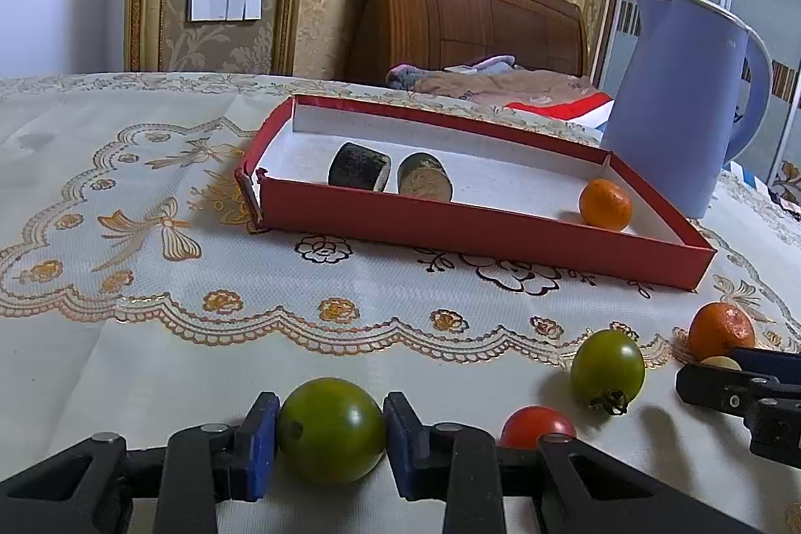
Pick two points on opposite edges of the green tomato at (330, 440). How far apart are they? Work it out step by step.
Actual size ≈ 3.2 cm
Opposite edges: (330, 377), (330, 484)
Size in the image = 484 − 377 = 107 px
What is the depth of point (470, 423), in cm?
18.3
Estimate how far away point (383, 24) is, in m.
1.155
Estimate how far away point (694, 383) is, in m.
0.178
